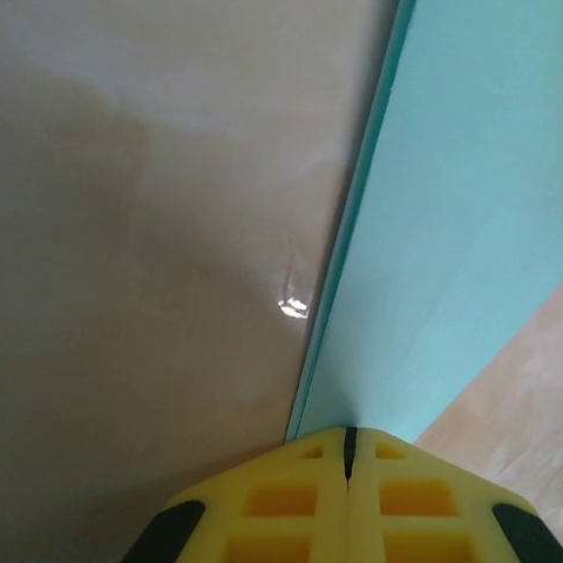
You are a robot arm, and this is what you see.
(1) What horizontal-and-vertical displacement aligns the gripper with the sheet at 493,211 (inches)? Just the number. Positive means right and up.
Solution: 1.2, 1.7
